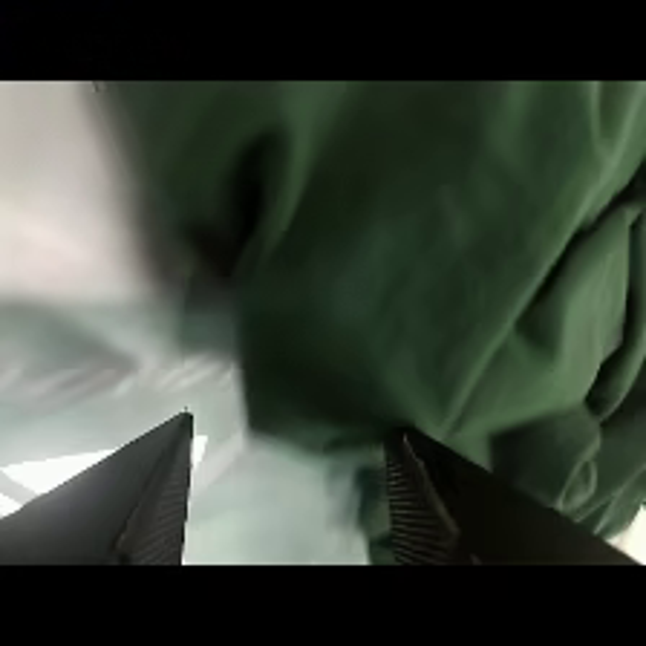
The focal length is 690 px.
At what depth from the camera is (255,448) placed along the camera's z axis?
221 millimetres

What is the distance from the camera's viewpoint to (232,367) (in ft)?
0.651

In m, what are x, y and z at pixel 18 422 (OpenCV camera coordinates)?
(-0.063, 0.020, 0.153)

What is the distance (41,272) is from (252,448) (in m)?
0.098

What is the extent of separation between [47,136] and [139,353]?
2.26 inches

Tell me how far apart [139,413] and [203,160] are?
6.6 centimetres

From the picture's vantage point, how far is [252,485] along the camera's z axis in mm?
227

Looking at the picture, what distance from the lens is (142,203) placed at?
0.514 feet

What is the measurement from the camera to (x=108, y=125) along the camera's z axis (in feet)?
0.471

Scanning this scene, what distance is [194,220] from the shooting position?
0.552ft

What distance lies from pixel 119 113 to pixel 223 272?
51mm

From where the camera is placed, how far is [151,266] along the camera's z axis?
165 millimetres

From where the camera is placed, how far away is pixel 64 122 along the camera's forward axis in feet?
0.450

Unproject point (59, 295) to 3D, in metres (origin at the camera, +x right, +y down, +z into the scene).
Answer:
(-0.052, -0.008, 0.150)

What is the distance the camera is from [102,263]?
15.5 cm

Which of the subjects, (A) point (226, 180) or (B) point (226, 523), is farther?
(B) point (226, 523)

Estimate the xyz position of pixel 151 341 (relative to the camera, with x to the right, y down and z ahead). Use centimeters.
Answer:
(-3.7, 0.2, 17.4)

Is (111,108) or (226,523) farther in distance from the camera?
(226,523)

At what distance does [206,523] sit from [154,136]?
0.396 feet

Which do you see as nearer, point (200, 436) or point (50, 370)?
point (50, 370)
